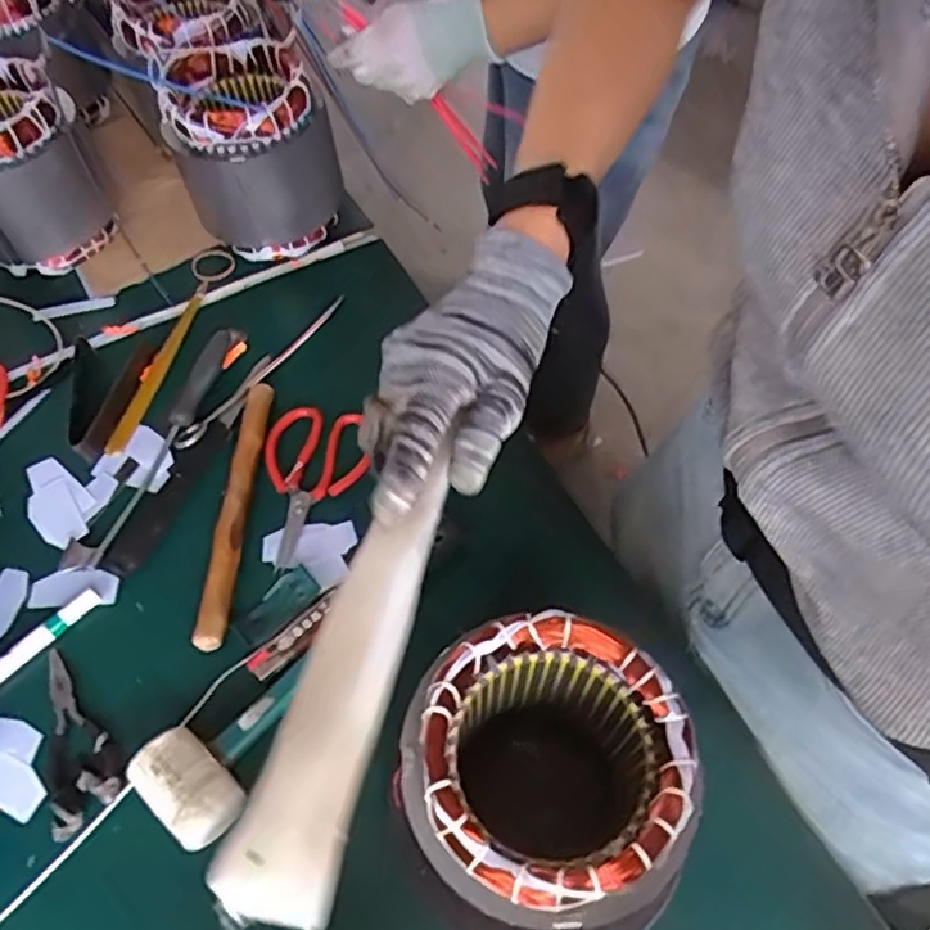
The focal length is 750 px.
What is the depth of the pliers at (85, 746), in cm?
54.3
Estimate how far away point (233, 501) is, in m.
0.62
